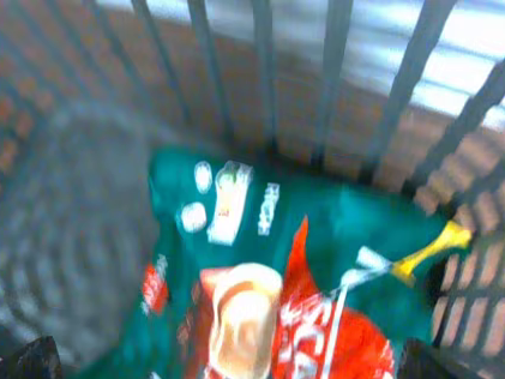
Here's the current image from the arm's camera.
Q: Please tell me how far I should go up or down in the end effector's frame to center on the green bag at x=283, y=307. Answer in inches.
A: Down by 3.0 inches
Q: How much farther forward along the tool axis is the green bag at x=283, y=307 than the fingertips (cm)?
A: 11.6 centimeters
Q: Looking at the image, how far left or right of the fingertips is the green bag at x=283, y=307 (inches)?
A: Right by 1.2 inches
